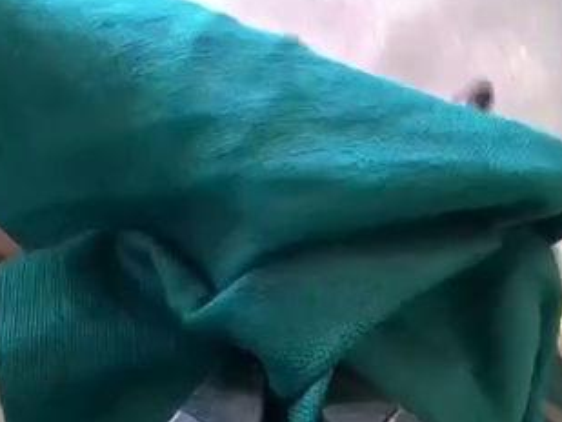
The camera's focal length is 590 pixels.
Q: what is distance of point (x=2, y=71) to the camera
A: 0.114 meters or so.
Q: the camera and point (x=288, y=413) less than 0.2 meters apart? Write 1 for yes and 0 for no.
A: 1
